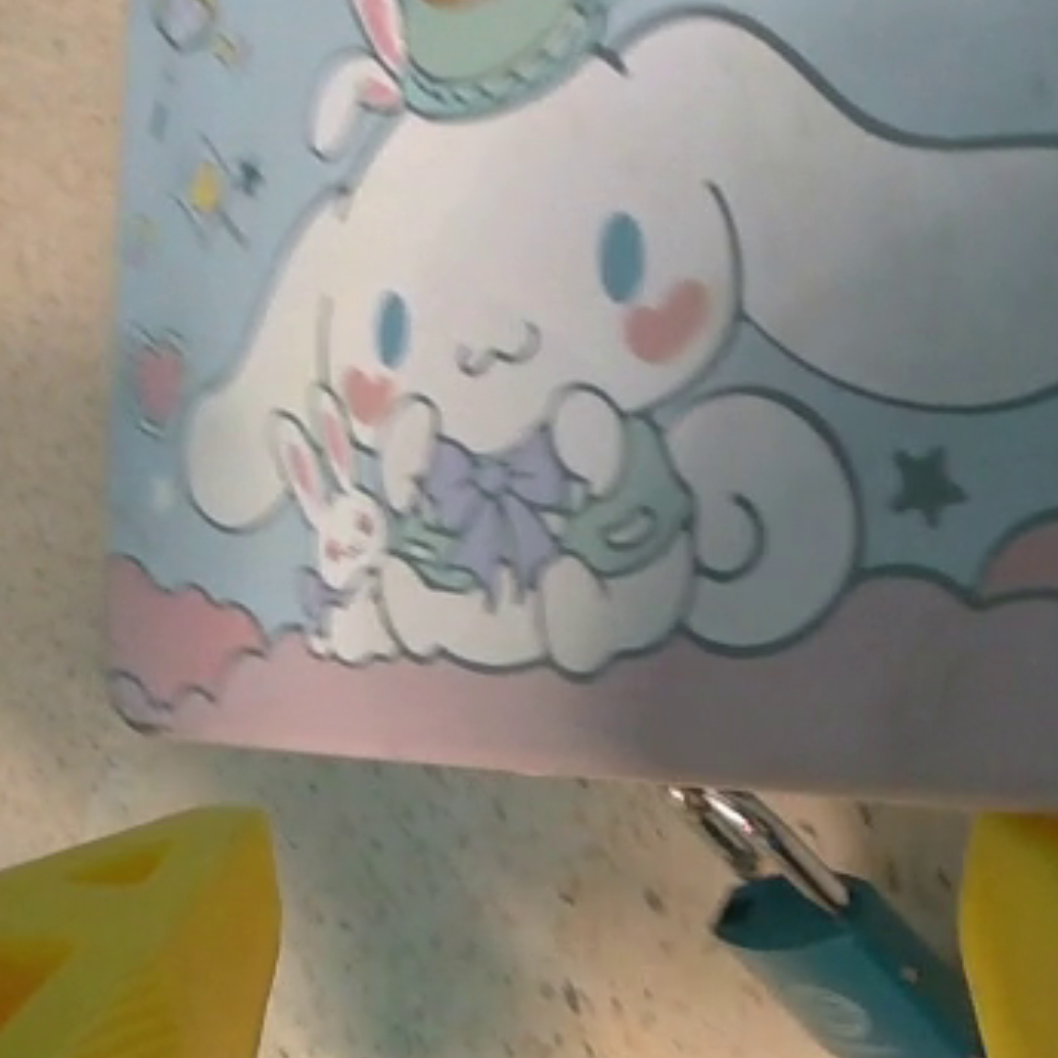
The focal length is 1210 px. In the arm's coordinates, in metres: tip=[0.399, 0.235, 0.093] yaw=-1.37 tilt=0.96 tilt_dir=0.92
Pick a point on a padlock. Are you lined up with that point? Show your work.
Padlock: at (817, 930)
Spot straight below the gripper: (678, 855)
Error right in the image ≈ -0.017 m, after correcting for the viewing angle (in raw pixels, the point is right of the landing spot)
Error up in the image ≈ -0.015 m
Image right, in the arm's axes = (cos(yaw), sin(yaw)) = (cos(-1.37), sin(-1.37)) = (0.199, -0.980)
Image up, in the arm's axes = (-sin(yaw), cos(yaw)) = (0.980, 0.199)
Move = error right * image right + error up * image up = -0.017 * (0.199, -0.980) + (-0.015) * (0.980, 0.199) = (-0.018, 0.014) m
Target = tip + move = (0.399, 0.235) + (-0.018, 0.014) = (0.381, 0.249) m
Length of the move = sqrt((-0.018)^2 + 0.014^2) = 0.023 m
Lined up (within 0.02 m)? 0.023 >= 0.02, so no
